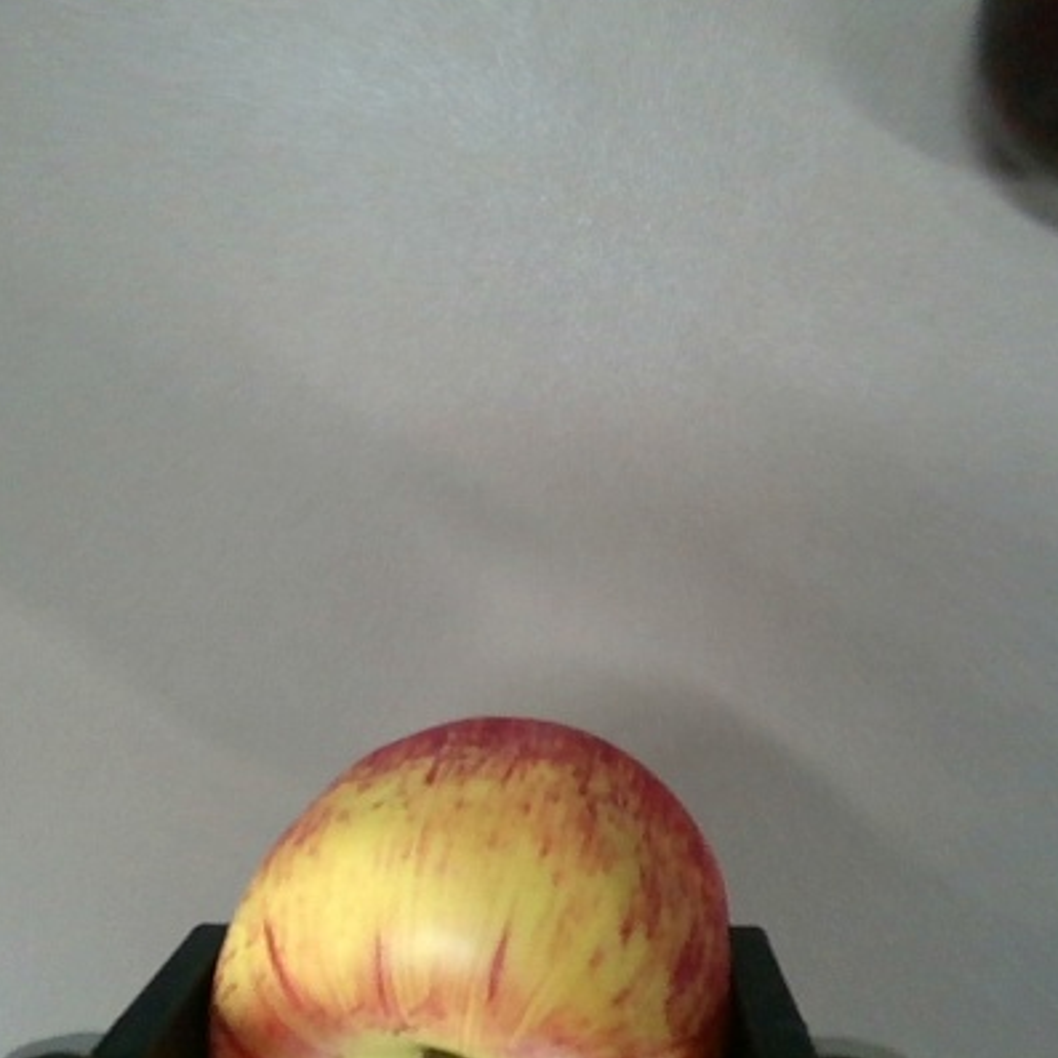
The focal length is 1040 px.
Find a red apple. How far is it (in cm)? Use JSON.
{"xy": [470, 984], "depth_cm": 11.8}
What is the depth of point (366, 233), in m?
0.222
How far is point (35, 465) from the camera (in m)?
0.246
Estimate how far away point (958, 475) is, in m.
0.217
